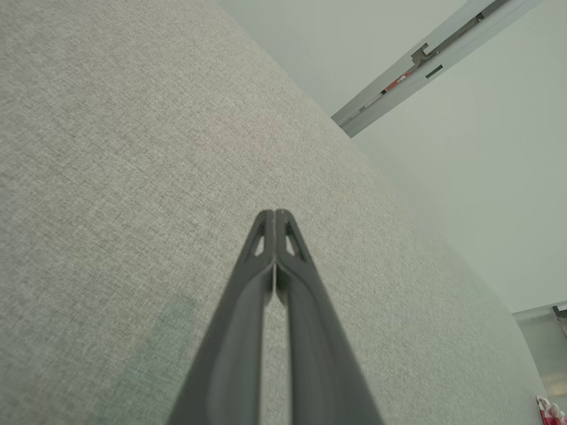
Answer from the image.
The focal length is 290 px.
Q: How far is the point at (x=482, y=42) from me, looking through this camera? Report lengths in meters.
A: 0.54 meters
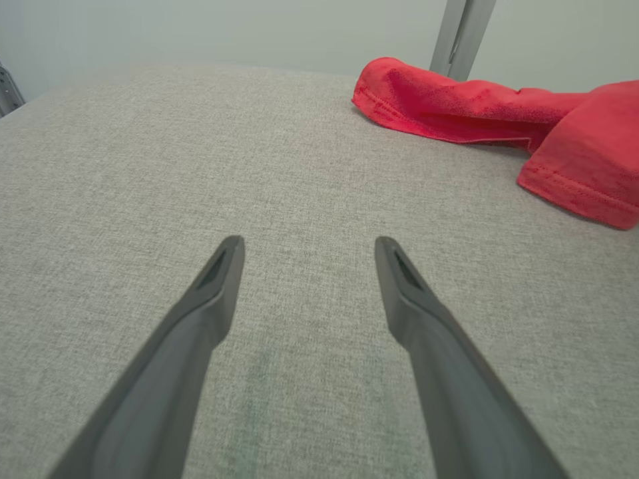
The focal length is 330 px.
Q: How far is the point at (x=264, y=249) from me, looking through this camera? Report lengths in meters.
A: 0.18 meters
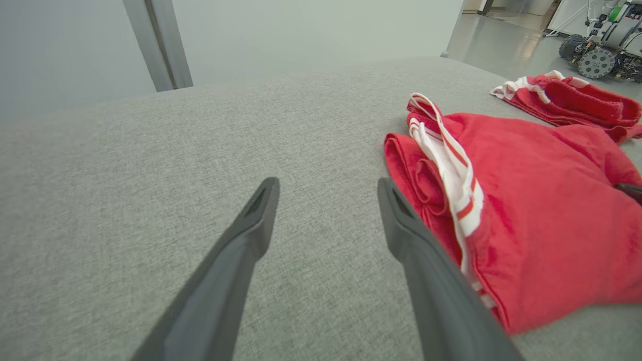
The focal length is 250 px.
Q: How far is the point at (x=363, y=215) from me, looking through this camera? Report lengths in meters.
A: 0.16 meters
